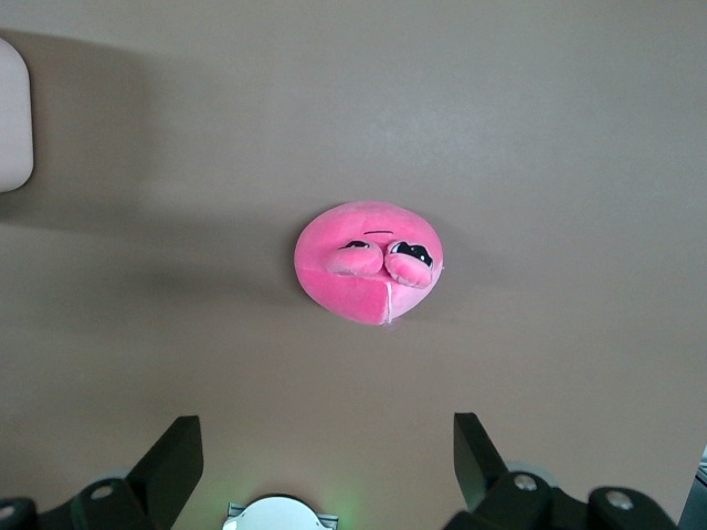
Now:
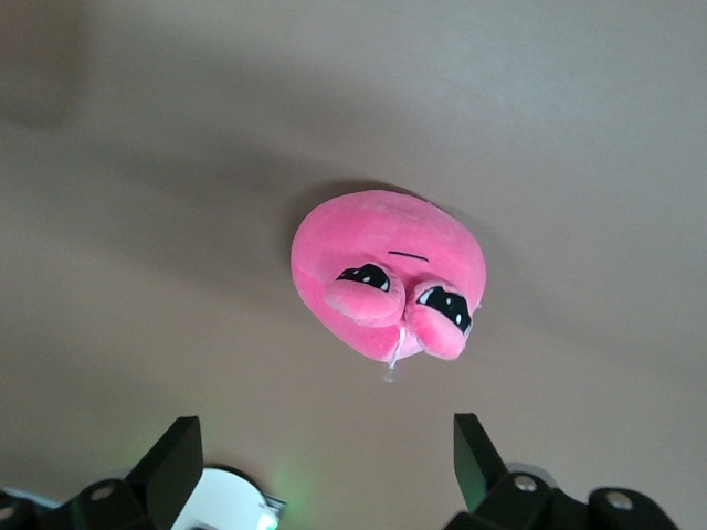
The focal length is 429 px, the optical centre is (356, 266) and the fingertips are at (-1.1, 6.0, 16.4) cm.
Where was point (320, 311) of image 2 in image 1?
[327, 296]
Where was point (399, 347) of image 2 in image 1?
[390, 299]
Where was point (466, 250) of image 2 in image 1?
[419, 224]
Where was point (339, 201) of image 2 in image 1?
[321, 216]
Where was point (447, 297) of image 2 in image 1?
[411, 247]
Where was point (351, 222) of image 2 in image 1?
[333, 222]
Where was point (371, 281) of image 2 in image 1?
[356, 246]
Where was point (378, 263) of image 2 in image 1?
[358, 239]
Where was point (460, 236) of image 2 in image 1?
[412, 217]
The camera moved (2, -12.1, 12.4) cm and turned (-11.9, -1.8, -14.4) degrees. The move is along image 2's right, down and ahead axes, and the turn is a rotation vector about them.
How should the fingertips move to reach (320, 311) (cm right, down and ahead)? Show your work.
Same point in image 1: (327, 296)
Lens distortion: small
Without the rotation = (327, 296) rotated by (11.9, 1.8, 14.4) degrees = (345, 201)
Parallax in y = 201 - 311 = -110 px
Pixels from centre = 201 - 266 = -65 px
Depth = (focal length · move down - pixels from centre · move ahead) / parallax = (429 · (-12.1) - (-65) · 12.4) / (-110) = (-5190.9 - (-806)) / (-110) = -4384.9 / (-110) = 39.9 cm
Right of the camera = (x - centre x) · depth / focal length = (320 - 356) · 39.9 / 429 = -3.3 cm
Down from the camera = (y - centre y) · depth / focal length = (311 - 266) · 39.9 / 429 = 4.2 cm
Offset = (right, down, depth) - fingertips = (-3.3, 4.2, 39.9) - (-1.1, 6.0, 16.4) = (-2.2, -1.8, 23.5) cm
Between the fingers? no
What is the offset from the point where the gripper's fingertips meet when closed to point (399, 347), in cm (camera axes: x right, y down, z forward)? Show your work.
Same point in image 1: (390, 299)
Lens distortion: small
Without the rotation = (390, 299) rotated by (11.9, 1.8, 14.4) degrees = (406, 220)
Parallax in y = 220 - 347 = -127 px
Pixels from centre = 220 - 266 = -46 px
Depth = (focal length · move down - pixels from centre · move ahead) / parallax = (429 · (-12.1) - (-46) · 12.4) / (-127) = (-5190.9 - (-570.4)) / (-127) = -4620.5 / (-127) = 36.4 cm
Right of the camera = (x - centre x) · depth / focal length = (399 - 356) · 36.4 / 429 = 3.6 cm
Down from the camera = (y - centre y) · depth / focal length = (347 - 266) · 36.4 / 429 = 6.9 cm
Offset = (right, down, depth) - fingertips = (3.6, 6.9, 36.4) - (-1.1, 6.0, 16.4) = (4.7, 0.9, 20.0) cm
Between the fingers? no
